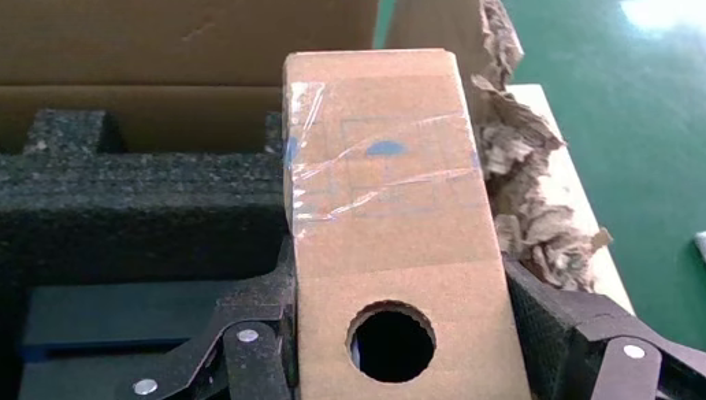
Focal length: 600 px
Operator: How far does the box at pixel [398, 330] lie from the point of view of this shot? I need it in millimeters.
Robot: 139 mm
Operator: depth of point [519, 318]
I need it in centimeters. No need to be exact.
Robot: 14 cm
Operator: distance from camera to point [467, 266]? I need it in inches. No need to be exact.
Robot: 5 in
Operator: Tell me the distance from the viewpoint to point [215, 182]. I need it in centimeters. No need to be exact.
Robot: 34 cm
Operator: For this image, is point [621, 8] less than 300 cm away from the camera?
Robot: Yes
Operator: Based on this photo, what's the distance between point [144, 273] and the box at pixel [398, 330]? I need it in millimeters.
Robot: 266 mm
